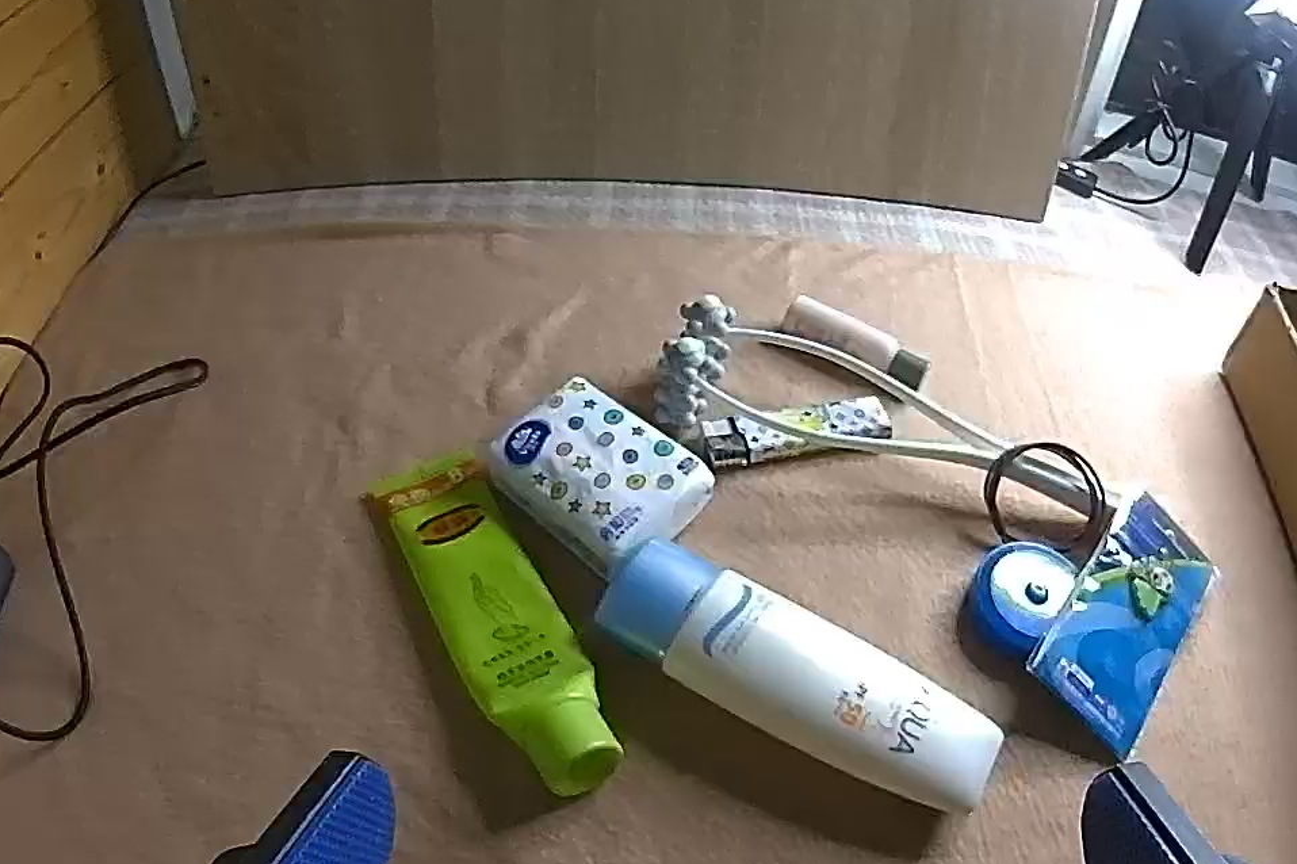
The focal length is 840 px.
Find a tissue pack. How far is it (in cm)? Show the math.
Position in the image: (599, 466)
Opposite edges: (554, 531), (644, 419)
Size in the image = √((644 − 554)² + (531 − 419)²) = 144 px
Real size ≈ 5.6 cm
Distance = focal length × real size ÷ size in the image = 840 × 5.6 ÷ 144 = 32.7 cm
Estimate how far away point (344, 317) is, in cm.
39.1
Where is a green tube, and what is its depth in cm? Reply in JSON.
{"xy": [493, 620], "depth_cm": 28.8}
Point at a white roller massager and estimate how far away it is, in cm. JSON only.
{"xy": [691, 377], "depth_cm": 33.2}
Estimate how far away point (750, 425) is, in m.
0.354
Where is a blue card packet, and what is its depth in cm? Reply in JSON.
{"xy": [1120, 629], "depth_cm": 30.5}
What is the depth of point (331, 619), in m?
0.295
